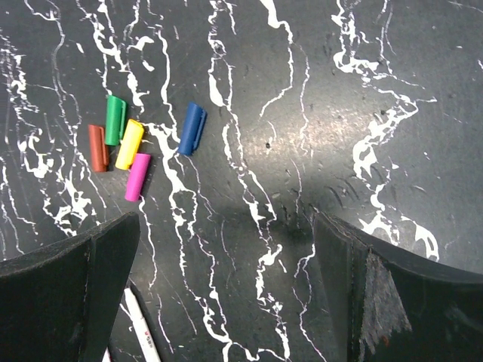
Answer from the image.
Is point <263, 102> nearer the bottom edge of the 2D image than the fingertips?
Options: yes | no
no
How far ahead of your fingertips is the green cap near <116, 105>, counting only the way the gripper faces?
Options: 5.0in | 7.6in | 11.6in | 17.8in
5.0in
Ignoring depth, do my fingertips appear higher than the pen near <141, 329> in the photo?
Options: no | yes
yes
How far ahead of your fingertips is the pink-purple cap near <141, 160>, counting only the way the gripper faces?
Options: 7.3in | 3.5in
3.5in
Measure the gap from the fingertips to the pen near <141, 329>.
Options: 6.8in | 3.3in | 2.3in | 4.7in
6.8in
